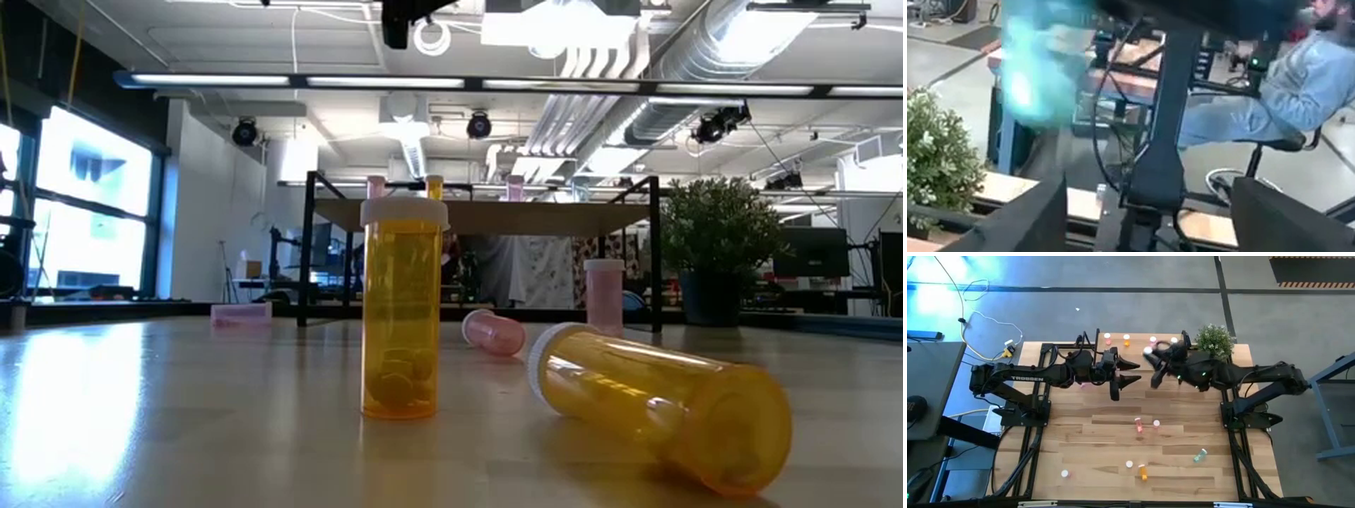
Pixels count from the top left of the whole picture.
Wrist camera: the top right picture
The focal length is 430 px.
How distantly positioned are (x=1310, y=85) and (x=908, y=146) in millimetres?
1692

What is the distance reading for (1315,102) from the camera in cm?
182.4

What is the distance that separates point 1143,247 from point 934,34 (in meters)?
4.85

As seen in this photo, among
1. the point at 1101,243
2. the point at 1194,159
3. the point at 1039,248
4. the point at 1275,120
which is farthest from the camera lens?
the point at 1194,159

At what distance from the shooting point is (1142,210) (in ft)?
1.98

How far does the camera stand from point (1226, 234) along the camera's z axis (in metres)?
0.72

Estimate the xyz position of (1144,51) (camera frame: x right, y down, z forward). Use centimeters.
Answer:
(5.7, -31.1, 178.8)

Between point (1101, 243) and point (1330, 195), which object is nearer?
point (1101, 243)

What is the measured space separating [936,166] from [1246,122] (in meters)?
1.64

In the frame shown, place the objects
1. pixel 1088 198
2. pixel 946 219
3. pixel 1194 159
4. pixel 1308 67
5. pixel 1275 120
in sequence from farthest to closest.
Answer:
pixel 1194 159, pixel 1275 120, pixel 1308 67, pixel 1088 198, pixel 946 219

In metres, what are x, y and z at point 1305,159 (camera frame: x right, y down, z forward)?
(1.377, 0.263, 3.378)

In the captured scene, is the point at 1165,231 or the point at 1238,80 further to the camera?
the point at 1238,80

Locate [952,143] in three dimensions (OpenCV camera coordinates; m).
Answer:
(-0.207, 0.020, 0.484)

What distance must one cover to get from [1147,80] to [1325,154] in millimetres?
2515

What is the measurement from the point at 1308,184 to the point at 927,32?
4225mm

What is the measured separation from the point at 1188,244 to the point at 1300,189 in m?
2.49

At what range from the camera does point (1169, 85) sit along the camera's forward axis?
55.8cm

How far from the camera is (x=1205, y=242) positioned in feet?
2.18

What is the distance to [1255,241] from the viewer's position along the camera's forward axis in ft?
0.30

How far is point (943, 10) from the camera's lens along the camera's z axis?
524.2 centimetres

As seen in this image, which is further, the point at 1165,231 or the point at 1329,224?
the point at 1165,231

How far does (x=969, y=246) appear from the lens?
2.65 inches

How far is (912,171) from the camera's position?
45.0 centimetres
